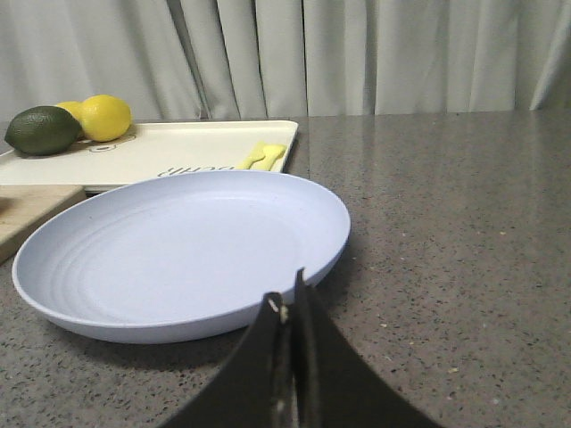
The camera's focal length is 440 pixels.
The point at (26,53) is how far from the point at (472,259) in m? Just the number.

0.803

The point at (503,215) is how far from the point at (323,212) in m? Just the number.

0.154

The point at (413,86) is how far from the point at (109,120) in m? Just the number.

0.469

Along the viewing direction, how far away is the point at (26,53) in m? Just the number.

0.774

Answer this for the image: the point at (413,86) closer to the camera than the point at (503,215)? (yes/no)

no

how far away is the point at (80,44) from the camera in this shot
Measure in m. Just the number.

0.757

